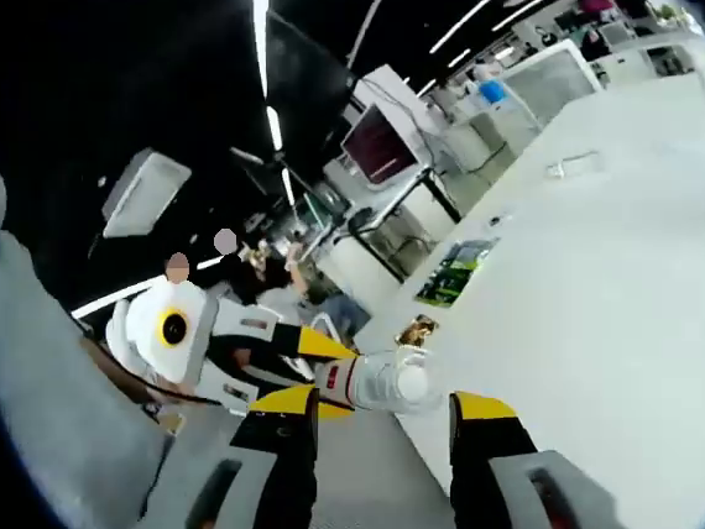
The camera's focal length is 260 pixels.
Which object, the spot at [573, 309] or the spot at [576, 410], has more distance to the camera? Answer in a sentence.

I think the spot at [573, 309].

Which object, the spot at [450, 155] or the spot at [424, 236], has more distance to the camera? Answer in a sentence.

I think the spot at [450, 155].

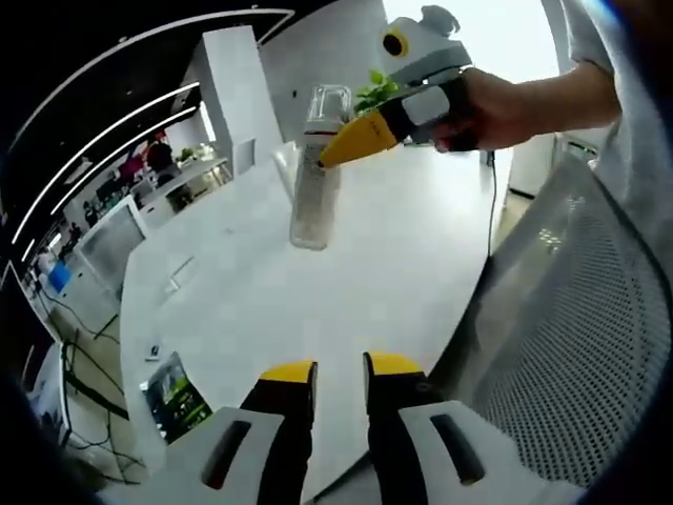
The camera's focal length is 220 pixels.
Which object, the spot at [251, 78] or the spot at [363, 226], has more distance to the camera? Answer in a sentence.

I think the spot at [251, 78].

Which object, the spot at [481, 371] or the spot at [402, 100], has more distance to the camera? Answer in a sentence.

I think the spot at [481, 371].

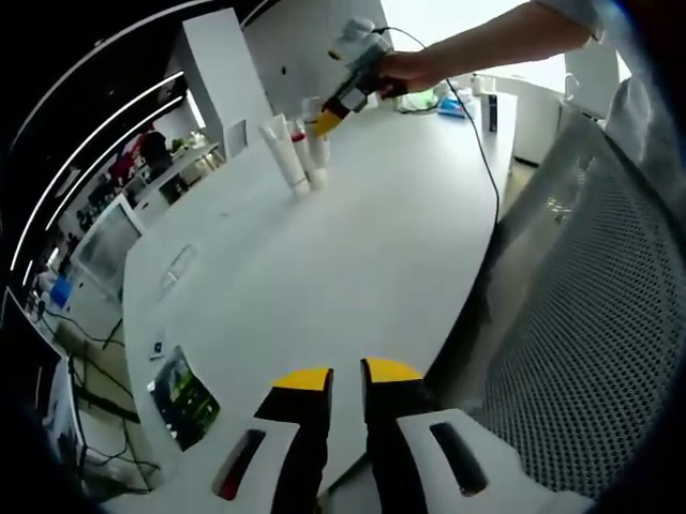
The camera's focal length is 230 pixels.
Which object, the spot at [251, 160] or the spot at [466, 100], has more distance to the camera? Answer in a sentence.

I think the spot at [251, 160].

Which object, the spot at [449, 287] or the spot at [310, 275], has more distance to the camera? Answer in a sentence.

I think the spot at [310, 275].

